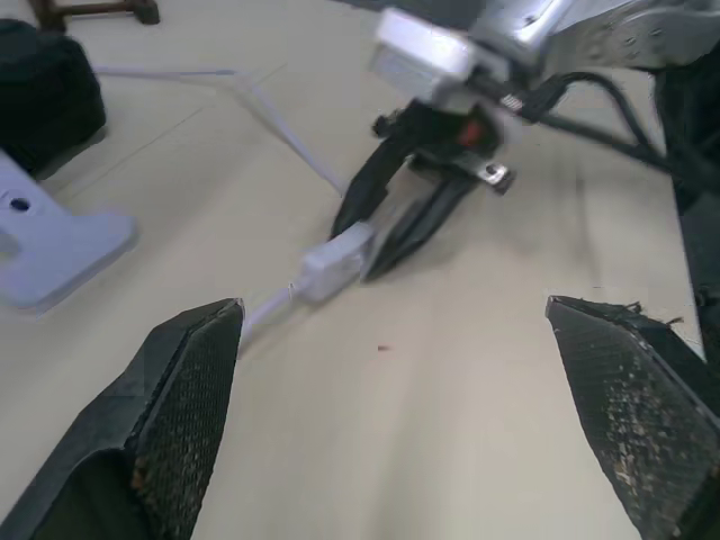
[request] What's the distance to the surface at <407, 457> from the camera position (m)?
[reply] ~0.194 meters
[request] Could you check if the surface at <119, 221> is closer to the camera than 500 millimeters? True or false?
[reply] True
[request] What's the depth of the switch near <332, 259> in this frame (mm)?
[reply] ~231 millimeters
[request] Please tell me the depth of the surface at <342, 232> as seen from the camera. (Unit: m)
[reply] ~0.249 meters
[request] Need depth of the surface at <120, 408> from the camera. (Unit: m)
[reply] ~0.060 meters
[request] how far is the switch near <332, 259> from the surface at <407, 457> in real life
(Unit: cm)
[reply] ~10.2 centimeters
